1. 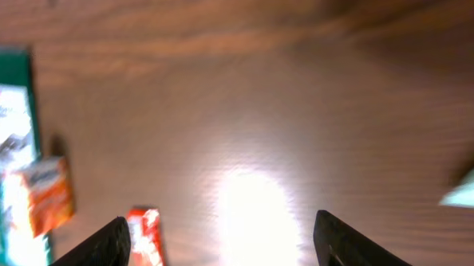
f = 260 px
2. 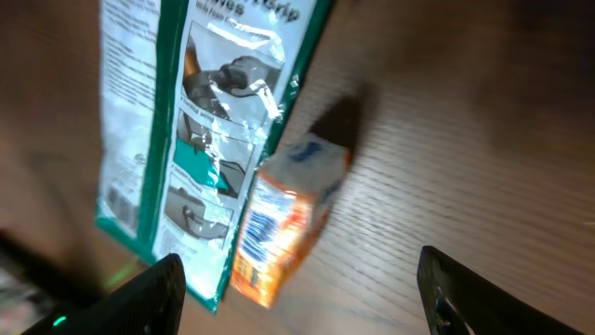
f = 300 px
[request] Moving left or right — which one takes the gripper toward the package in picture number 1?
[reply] Left.
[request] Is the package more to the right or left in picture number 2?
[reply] Left.
